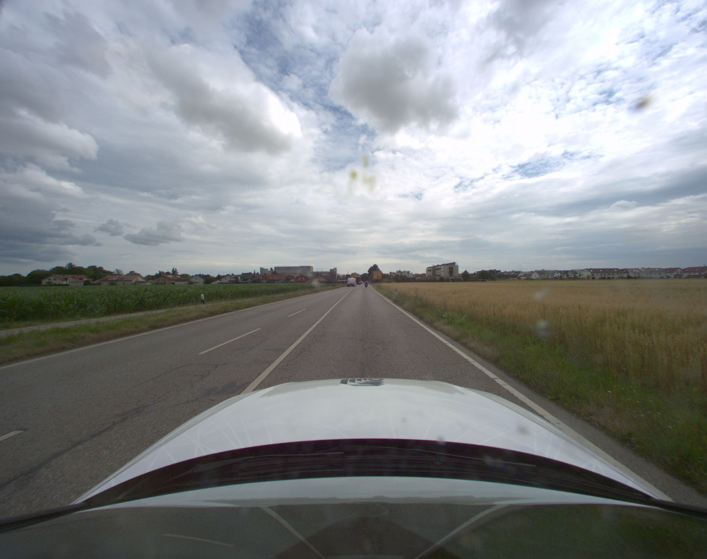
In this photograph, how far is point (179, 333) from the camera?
337 inches

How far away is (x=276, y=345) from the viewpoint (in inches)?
250

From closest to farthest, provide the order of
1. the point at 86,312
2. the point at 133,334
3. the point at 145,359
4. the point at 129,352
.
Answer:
the point at 145,359 → the point at 129,352 → the point at 133,334 → the point at 86,312

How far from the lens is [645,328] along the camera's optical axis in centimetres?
424

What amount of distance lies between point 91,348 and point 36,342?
1.23m

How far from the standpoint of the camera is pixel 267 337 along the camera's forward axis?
23.9 feet

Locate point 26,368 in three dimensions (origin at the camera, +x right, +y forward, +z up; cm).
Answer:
(-658, 524, -177)

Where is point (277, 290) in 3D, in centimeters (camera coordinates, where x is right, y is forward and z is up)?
(-1246, 4073, -182)

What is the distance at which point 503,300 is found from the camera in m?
8.97

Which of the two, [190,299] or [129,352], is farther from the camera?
[190,299]

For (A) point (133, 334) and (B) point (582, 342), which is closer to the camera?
(B) point (582, 342)

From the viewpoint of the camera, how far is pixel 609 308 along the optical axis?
541 cm

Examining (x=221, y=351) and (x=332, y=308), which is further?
(x=332, y=308)

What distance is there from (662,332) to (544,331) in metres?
2.38

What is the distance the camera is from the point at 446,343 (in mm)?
6333

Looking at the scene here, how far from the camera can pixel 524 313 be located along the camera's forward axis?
6.76 metres

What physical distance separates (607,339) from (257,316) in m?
11.7

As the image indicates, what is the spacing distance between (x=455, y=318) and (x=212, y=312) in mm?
11210

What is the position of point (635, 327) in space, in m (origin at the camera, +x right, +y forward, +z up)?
(4.62, 4.42, -0.82)

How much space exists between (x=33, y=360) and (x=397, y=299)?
54.4 ft

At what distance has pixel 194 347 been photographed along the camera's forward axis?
6463 mm

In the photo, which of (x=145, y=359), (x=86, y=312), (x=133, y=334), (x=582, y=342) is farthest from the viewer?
(x=86, y=312)

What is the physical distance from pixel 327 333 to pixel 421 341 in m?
2.76
